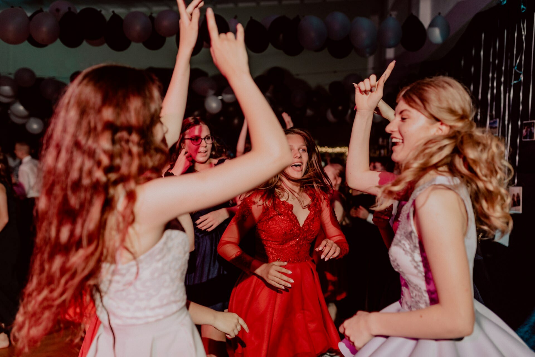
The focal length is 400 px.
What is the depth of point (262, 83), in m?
6.809
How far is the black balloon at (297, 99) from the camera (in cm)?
707.0
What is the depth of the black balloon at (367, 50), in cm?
613.7
